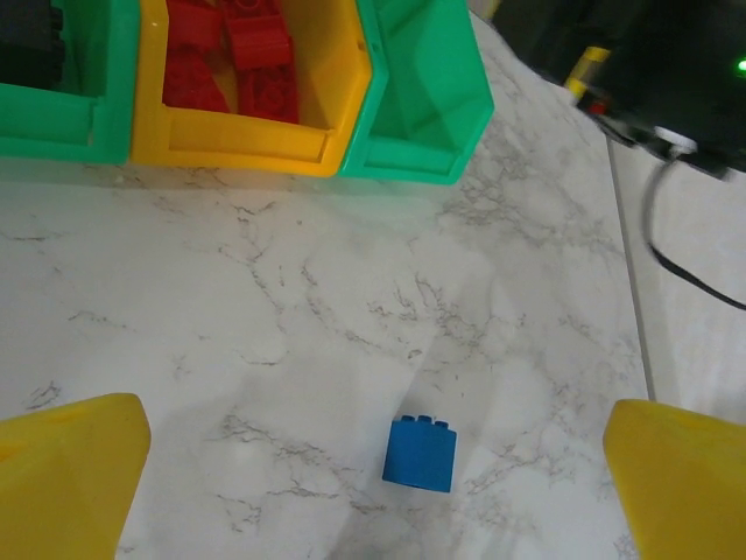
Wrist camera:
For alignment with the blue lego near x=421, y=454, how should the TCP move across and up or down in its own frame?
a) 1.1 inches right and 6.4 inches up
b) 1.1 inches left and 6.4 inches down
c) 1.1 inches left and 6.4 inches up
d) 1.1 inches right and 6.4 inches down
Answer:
d) 1.1 inches right and 6.4 inches down
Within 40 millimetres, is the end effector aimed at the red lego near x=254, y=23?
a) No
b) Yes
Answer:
a) No
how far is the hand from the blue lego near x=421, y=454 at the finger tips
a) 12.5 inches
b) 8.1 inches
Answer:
b) 8.1 inches
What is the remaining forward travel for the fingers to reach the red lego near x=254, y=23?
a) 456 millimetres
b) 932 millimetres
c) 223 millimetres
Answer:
c) 223 millimetres
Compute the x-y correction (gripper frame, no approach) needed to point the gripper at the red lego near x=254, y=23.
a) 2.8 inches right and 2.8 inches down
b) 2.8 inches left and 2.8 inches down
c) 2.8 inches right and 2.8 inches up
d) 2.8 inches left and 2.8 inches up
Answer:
d) 2.8 inches left and 2.8 inches up
